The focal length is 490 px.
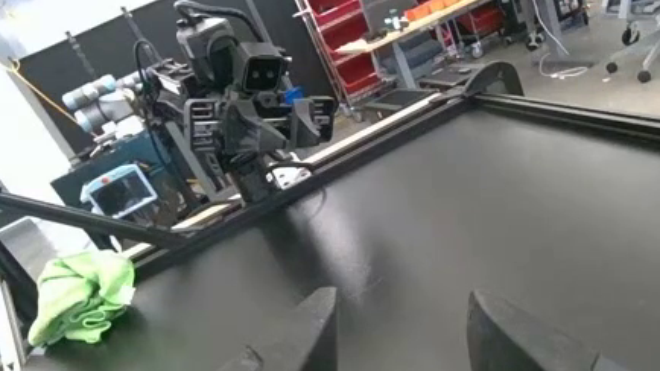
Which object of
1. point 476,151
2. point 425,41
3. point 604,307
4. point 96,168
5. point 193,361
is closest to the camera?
point 604,307

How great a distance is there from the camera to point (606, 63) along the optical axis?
2.899m

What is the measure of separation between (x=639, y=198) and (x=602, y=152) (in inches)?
4.13

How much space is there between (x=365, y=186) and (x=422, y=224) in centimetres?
18.7

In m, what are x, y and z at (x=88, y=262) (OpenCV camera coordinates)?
(-0.313, 0.101, 0.653)

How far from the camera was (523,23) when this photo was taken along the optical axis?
3.716m

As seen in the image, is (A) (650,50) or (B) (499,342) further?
(A) (650,50)

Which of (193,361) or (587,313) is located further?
(193,361)

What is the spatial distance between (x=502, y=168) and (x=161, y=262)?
504 millimetres

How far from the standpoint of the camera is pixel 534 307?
0.337 metres

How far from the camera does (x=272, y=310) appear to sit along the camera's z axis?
49.8 centimetres

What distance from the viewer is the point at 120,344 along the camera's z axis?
58.2cm

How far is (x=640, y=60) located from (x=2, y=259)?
313.6 centimetres

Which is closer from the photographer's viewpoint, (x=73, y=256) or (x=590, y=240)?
(x=590, y=240)

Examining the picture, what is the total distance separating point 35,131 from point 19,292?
3.729 metres

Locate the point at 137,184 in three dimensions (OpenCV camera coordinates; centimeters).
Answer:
(-93.7, 0.0, 247.4)

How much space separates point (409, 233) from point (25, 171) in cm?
418.0

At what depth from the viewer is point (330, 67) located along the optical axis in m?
3.828

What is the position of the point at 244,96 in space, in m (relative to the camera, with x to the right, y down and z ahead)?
(-0.097, -0.101, 0.582)

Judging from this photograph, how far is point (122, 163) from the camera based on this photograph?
97.16 inches

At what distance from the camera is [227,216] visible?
2.535 feet

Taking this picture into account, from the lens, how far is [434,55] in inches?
132.42

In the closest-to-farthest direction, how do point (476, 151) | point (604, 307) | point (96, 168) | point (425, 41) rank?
point (604, 307) → point (476, 151) → point (96, 168) → point (425, 41)
